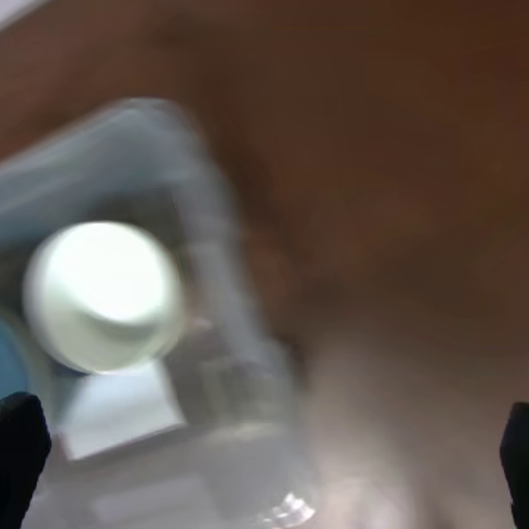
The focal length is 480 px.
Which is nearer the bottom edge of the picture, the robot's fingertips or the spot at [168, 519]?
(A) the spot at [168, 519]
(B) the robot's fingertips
(A) the spot at [168, 519]
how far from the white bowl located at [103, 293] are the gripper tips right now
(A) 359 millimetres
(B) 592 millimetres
(A) 359 millimetres
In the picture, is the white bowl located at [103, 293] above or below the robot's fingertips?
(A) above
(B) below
(A) above
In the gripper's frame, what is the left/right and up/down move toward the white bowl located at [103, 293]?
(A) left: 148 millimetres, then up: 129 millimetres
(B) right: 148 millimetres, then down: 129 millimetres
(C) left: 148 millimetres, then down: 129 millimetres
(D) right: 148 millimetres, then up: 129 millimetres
(C) left: 148 millimetres, then down: 129 millimetres
